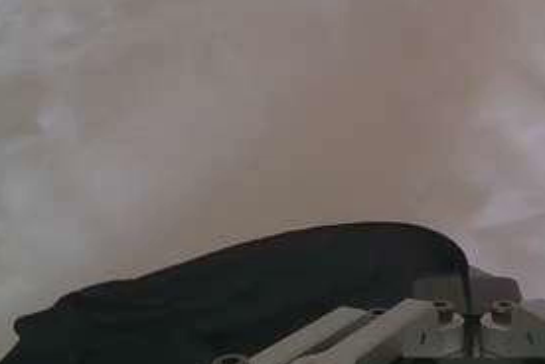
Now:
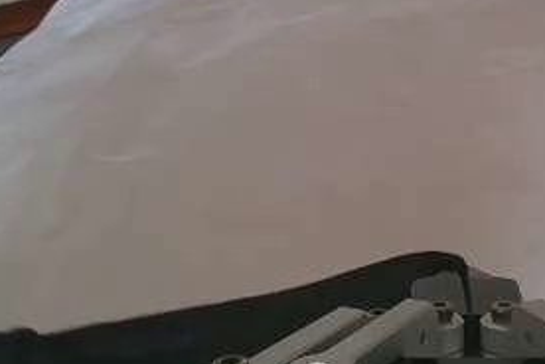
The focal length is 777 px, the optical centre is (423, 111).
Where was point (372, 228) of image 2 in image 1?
[394, 19]
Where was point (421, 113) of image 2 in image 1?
out of view
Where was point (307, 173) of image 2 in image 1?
out of view
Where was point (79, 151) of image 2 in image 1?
out of view
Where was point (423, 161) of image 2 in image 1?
out of view
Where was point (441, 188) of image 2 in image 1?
out of view
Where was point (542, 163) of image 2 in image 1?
out of view
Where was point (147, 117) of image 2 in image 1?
out of view
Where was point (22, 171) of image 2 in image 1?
out of view
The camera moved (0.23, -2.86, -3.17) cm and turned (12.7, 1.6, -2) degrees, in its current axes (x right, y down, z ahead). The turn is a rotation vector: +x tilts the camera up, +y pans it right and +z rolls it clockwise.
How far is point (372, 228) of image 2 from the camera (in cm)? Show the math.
In image 1: (394, 19)
Lens distortion: small
Without the rotation = (394, 19) rotated by (-12.7, -1.6, 2) degrees = (372, 191)
Parallax in y = 191 - 228 = -37 px
Pixels from centre = 191 - 111 = 80 px
Depth = (focal length * move down - pixels from centre * move ahead) / parallax = (777 * (-2.86) - 80 * (-3.17)) / (-37) = (-2222.22 - (-253.6)) / (-37) = -1968.62 / (-37) = 53.2 cm
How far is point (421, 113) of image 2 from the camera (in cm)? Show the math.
In image 1: out of view, so can't triangulate
Estimated depth ~ 63.6 cm
